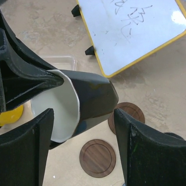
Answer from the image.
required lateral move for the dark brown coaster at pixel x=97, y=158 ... right
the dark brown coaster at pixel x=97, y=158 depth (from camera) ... 15 in
